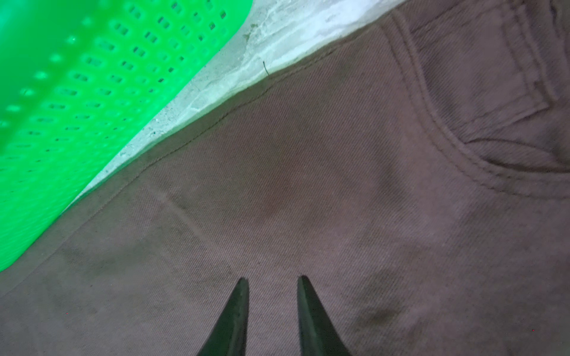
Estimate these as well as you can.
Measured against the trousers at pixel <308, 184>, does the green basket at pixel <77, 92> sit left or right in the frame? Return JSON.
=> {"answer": "left"}
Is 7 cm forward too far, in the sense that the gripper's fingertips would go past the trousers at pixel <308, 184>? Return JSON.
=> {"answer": true}
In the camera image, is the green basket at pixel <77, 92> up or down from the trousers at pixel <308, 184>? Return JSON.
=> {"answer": "up"}
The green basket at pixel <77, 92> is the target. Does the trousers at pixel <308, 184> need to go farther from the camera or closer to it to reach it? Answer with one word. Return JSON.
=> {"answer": "closer"}
